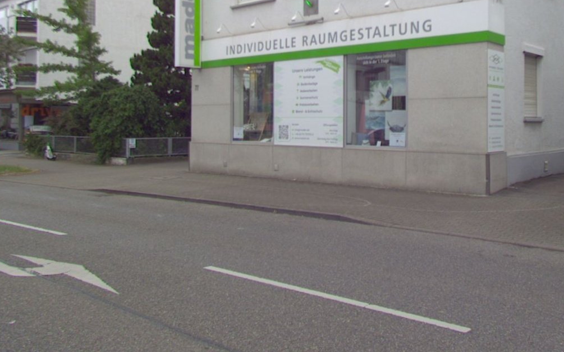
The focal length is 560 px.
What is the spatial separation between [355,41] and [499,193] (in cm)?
465

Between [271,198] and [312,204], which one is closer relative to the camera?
[312,204]

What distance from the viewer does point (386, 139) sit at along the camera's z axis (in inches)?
505

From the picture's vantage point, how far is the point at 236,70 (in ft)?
53.0

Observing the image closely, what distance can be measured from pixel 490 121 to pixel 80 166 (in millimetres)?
15623

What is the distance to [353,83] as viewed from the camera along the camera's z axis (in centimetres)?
1330

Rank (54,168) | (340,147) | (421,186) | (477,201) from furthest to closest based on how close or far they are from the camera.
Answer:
(54,168) → (340,147) → (421,186) → (477,201)

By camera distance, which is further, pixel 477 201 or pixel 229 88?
pixel 229 88

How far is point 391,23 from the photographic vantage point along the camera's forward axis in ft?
39.2

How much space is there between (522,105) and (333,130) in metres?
4.37

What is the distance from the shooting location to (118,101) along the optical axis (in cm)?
2117

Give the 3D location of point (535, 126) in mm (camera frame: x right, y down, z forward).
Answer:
(5883, -1089, 12451)

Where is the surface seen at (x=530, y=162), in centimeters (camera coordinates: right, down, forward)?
(556, -26, 1210)

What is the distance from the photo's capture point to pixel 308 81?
45.5 feet

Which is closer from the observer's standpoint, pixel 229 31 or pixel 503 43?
pixel 503 43

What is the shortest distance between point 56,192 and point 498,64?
35.3 feet

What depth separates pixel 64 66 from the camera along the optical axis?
32.2 meters

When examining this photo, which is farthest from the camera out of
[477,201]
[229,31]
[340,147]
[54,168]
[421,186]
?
[54,168]

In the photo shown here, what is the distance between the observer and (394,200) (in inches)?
423

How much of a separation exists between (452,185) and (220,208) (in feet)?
15.2

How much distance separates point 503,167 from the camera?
35.8 feet

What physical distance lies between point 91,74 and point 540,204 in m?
23.8

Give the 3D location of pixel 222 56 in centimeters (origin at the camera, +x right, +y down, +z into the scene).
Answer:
(-170, -334, 1615)
